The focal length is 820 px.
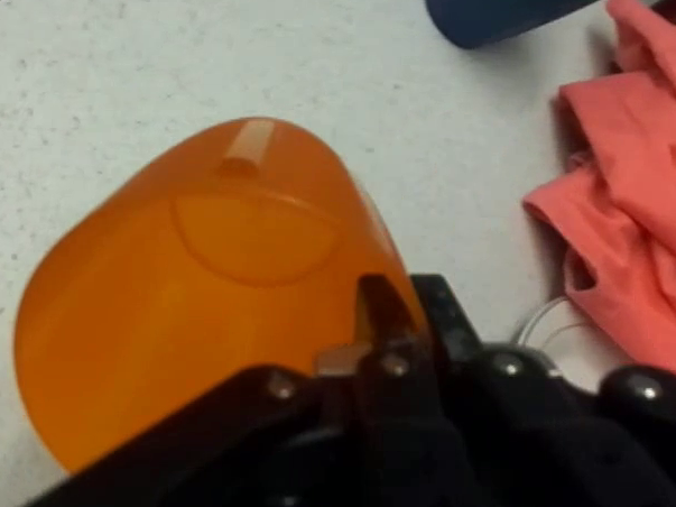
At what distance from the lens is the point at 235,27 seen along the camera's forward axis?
0.375 metres

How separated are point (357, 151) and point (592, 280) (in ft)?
0.516

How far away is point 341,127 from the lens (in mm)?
397

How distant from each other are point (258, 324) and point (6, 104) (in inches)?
6.27

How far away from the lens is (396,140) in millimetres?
418

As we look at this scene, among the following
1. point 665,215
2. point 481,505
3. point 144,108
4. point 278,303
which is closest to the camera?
point 481,505

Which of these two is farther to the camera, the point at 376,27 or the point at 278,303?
the point at 376,27

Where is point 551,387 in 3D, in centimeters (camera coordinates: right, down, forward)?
(3.1, 2.0, 12.7)

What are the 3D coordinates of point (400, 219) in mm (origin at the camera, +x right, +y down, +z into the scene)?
(29, -17, 400)

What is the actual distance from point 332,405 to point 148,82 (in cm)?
24.2

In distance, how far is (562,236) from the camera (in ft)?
1.562

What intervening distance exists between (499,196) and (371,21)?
0.116 m

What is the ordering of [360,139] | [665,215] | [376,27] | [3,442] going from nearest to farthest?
[3,442] → [360,139] → [376,27] → [665,215]

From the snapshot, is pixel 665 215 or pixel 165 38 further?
pixel 665 215

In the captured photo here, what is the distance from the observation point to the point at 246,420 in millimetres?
112

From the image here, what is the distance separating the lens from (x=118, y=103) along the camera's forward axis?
32.4 centimetres

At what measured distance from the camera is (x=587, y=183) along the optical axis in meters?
0.474

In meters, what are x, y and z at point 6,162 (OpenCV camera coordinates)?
(-0.120, -0.033, 0.286)

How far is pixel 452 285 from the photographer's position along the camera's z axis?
40.7cm

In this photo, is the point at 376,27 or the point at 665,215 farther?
the point at 665,215

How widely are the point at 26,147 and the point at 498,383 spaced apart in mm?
224

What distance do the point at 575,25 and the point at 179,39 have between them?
1.041 feet

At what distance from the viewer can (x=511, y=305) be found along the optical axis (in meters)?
0.429
